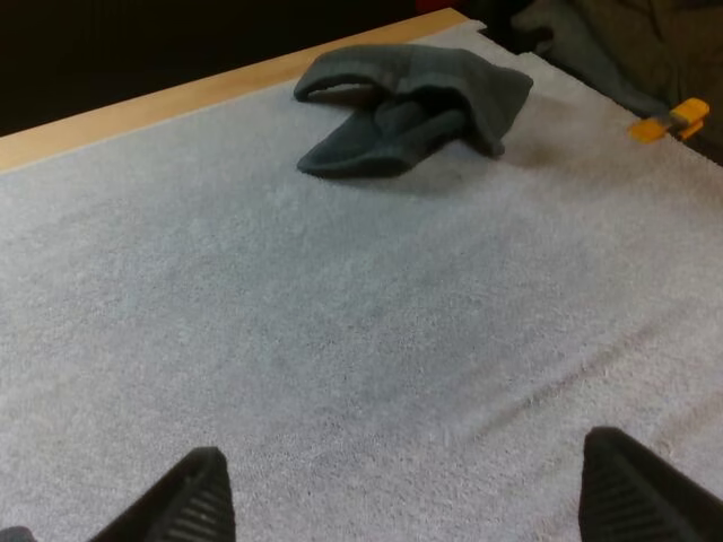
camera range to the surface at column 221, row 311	21 inches
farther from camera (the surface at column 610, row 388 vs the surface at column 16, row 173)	The surface at column 16, row 173
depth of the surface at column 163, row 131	27 inches
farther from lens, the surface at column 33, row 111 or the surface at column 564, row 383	The surface at column 33, row 111
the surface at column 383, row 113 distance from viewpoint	27 inches
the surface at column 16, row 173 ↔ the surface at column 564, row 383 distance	20 inches
